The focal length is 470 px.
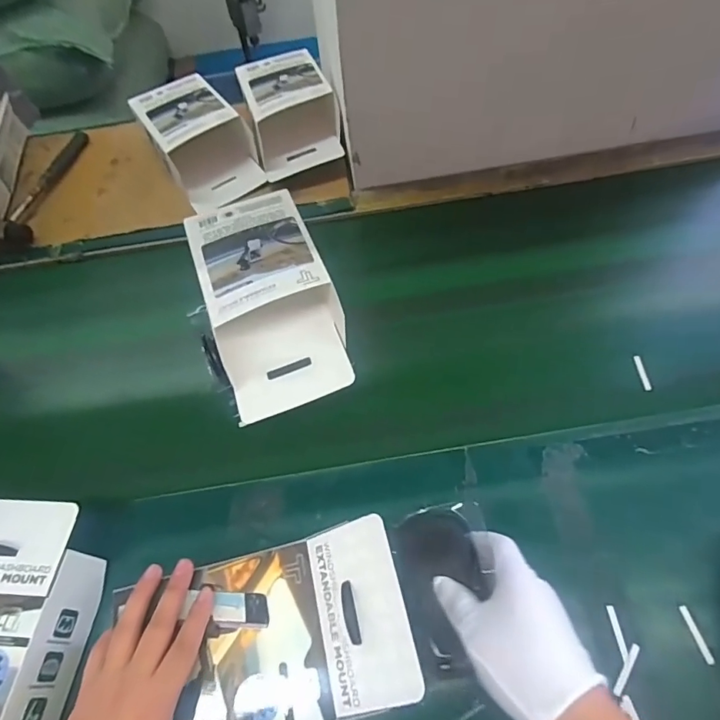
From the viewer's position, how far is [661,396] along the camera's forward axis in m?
0.538

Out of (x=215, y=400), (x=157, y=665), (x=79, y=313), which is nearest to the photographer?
(x=157, y=665)

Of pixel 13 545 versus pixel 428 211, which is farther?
pixel 428 211

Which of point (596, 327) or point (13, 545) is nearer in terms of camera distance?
point (13, 545)

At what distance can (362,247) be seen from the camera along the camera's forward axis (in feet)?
2.365

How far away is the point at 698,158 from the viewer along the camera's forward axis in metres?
0.744

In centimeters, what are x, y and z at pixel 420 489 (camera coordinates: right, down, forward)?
(6.4, 13.8, 49.8)

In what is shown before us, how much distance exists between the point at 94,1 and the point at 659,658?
199.0 cm

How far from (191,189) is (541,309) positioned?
577mm

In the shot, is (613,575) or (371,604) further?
(613,575)

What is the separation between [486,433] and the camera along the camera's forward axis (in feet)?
1.922

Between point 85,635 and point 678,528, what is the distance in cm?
59.3

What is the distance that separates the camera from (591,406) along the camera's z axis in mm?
545

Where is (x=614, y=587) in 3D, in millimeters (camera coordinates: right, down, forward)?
(241, 215, 442)

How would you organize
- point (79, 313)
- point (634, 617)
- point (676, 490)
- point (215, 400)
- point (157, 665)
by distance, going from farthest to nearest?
point (79, 313) → point (215, 400) → point (676, 490) → point (634, 617) → point (157, 665)

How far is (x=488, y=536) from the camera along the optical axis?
39.5cm

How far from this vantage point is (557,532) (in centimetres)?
46.5

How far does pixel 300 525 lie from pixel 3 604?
0.875 ft

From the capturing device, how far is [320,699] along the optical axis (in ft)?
1.177

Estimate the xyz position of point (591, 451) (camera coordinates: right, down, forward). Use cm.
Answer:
(25.3, 10.0, 50.8)

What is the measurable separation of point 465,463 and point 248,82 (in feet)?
2.399

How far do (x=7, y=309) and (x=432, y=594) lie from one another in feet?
2.277

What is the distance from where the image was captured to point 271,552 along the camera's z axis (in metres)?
0.413
